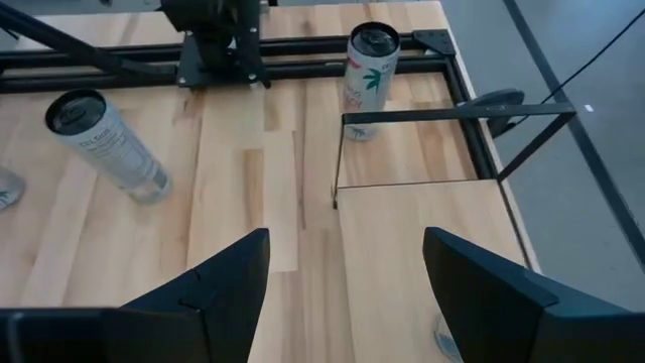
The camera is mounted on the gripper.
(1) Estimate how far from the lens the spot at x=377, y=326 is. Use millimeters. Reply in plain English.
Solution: Close to 326 mm.
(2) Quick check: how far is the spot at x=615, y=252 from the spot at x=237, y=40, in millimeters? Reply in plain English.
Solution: 1582 mm or so.
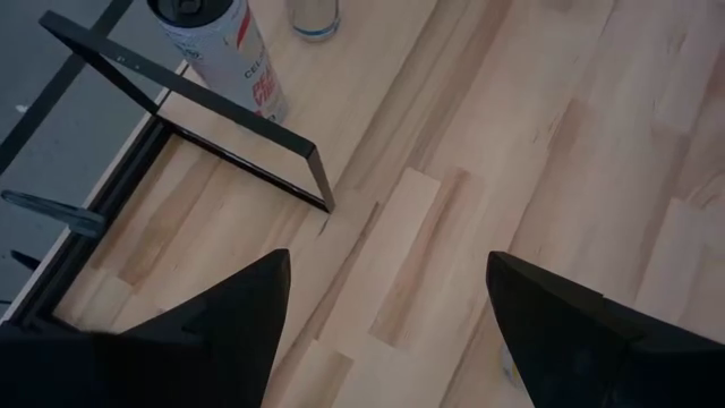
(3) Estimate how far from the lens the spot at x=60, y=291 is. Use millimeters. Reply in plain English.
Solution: Close to 369 mm.
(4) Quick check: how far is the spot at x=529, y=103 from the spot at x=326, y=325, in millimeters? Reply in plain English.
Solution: 336 mm or so.
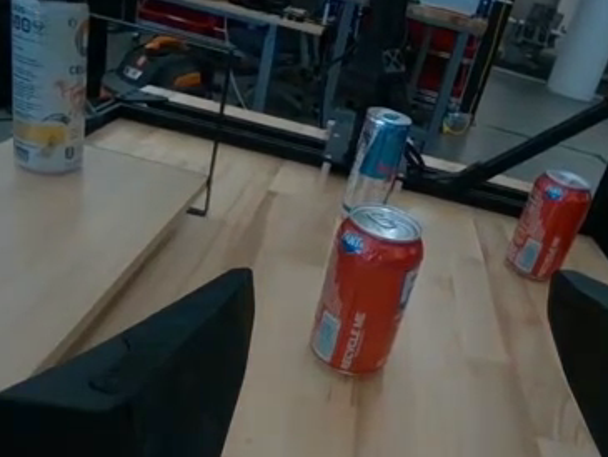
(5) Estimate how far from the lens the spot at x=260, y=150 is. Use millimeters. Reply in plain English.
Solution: Close to 809 mm.
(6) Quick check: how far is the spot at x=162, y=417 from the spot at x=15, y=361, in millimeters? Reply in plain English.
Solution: 292 mm or so.
